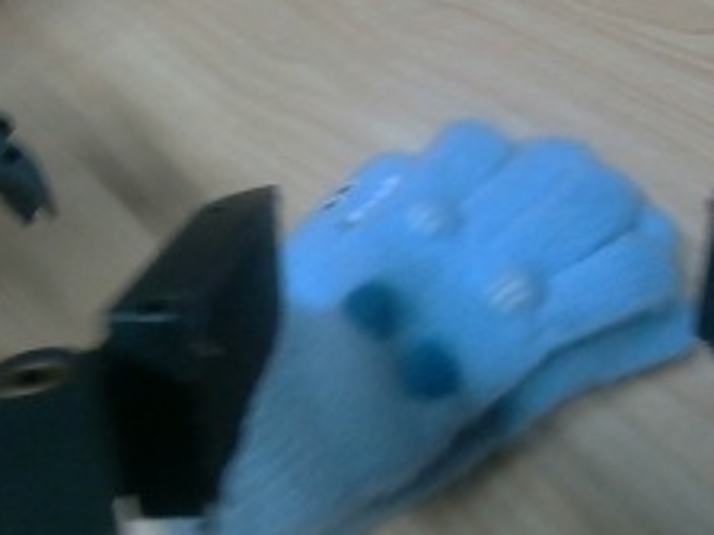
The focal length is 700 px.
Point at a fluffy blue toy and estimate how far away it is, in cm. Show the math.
Position in the image: (482, 294)
Edges: (320, 211), (474, 464)
Size in pixels = sqrt((474 - 320)**2 + (464 - 211)**2) = 296 px
Actual size ~ 7.4 cm
Depth = focal length * actual size / size in pixels = 700 * 7.4 / 296 = 17.5 cm
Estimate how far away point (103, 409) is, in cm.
6.6
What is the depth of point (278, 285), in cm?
10.5
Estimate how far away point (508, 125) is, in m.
0.212
